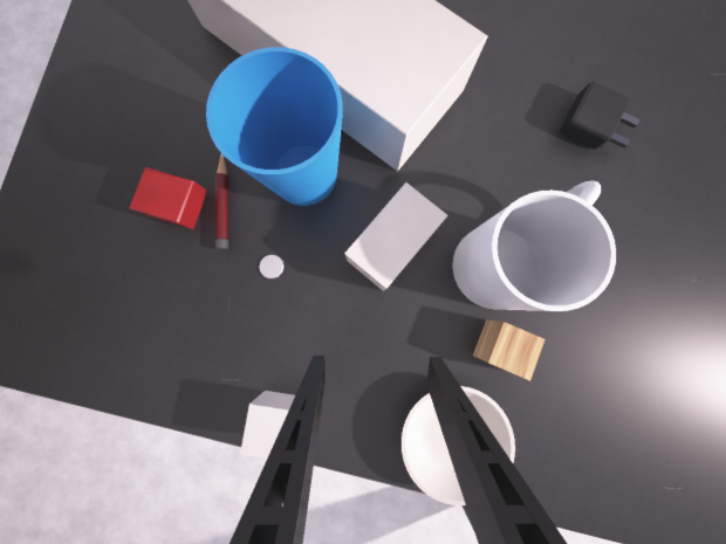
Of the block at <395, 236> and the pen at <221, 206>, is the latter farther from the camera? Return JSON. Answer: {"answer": true}
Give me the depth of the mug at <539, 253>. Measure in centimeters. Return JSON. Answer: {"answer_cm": 25.9}
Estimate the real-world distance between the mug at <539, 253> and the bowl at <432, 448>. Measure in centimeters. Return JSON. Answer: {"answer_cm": 18.8}
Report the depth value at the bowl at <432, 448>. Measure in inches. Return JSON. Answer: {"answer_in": 9.8}
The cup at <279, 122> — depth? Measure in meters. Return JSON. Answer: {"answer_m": 0.246}
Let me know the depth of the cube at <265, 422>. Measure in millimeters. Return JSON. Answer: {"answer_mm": 222}
